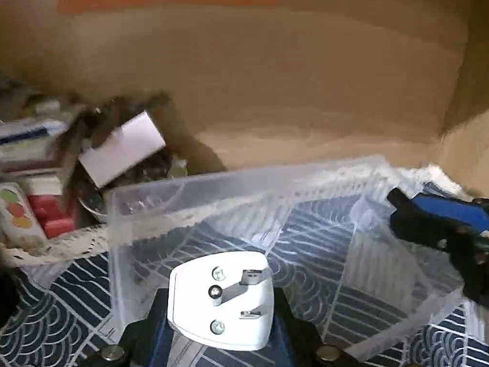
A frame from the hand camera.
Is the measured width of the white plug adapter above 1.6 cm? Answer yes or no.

Yes

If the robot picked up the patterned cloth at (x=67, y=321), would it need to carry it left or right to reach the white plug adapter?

Right

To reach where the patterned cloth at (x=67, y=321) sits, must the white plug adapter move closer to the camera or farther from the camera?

Farther

